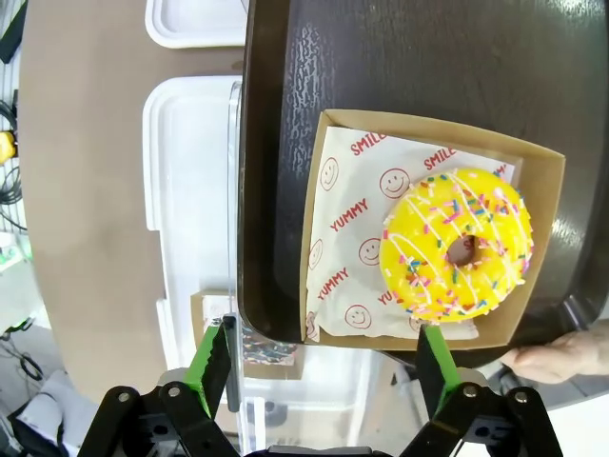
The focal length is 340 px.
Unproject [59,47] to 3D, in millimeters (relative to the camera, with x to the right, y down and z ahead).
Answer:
(-340, -261, 334)

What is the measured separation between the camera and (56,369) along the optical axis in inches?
64.86

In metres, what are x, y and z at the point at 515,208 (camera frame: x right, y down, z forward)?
(0.114, -0.016, 0.164)

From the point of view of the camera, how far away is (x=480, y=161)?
0.587ft

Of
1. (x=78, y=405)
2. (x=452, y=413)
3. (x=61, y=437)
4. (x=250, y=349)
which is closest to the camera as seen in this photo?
(x=452, y=413)

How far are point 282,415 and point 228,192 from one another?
1.163 feet

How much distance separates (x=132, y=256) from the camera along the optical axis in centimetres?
43.4

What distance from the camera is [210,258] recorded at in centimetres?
42.7

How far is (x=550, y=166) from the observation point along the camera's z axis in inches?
6.69

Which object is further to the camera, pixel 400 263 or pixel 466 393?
pixel 400 263

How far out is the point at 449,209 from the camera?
0.525 ft

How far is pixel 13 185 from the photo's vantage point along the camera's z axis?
53.4 centimetres

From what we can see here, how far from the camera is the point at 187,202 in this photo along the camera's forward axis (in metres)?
0.401

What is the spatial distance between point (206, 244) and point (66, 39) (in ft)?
1.167

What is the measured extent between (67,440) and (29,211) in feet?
5.202

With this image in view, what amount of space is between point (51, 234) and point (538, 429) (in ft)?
1.895

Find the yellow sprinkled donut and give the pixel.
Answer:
(456, 257)

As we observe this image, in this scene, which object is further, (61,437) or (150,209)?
(61,437)
